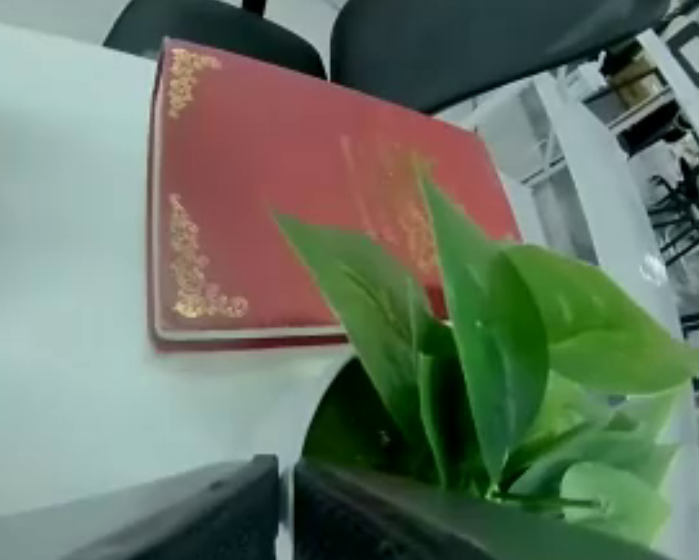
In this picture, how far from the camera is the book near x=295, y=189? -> Around 0.194 m
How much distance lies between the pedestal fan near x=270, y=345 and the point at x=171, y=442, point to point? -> I can't tell, because I don't see any pedestal fan.
